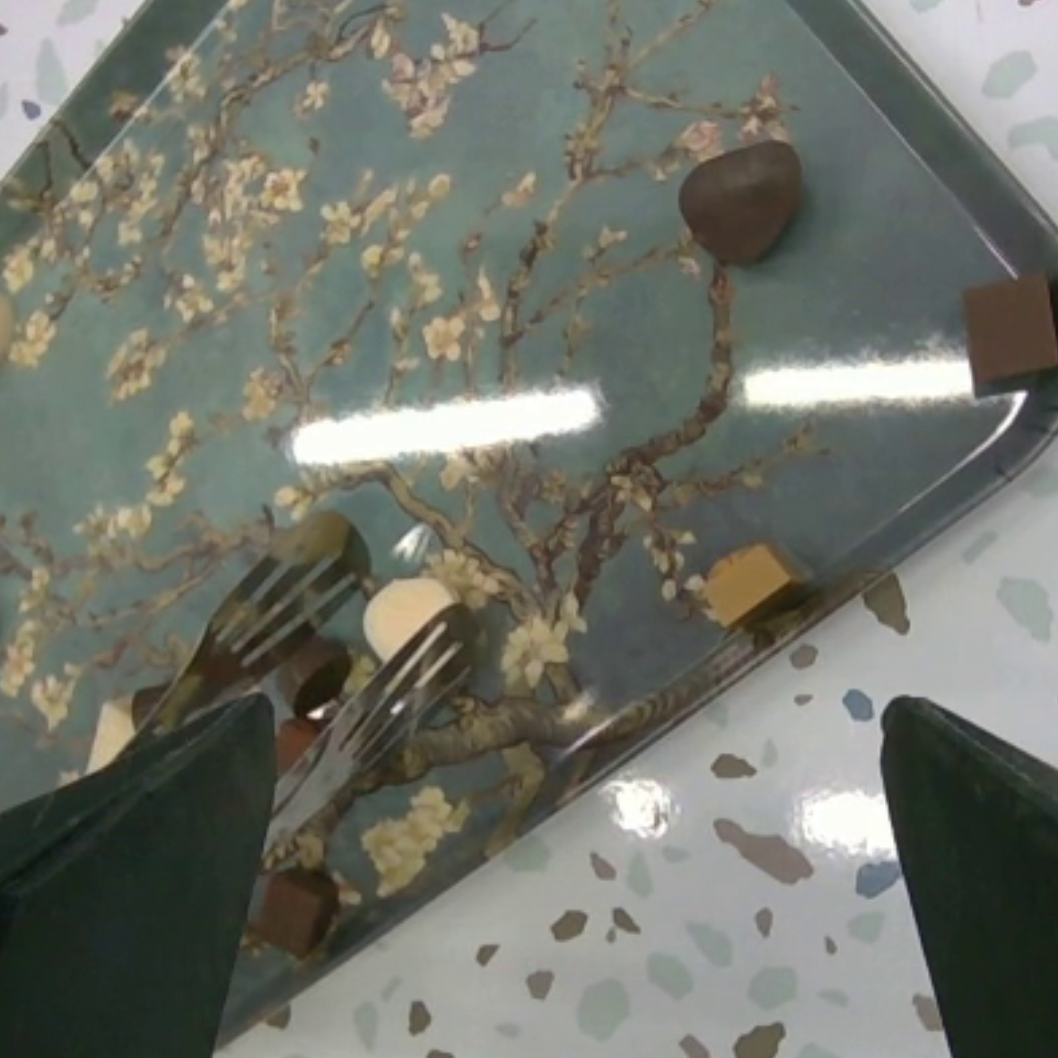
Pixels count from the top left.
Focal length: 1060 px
### Give an estimate of the distance between the chocolate at [741, 200] and the brown square at [1010, 321]. Use a full sentence.
Taking depth into account, the chocolate at [741, 200] and the brown square at [1010, 321] are 7.6 cm apart.

### How far should the jaws open to grab the chocolate at [741, 200]? Use a full sentence.
Edge to edge, the chocolate at [741, 200] spans 3.0 cm.

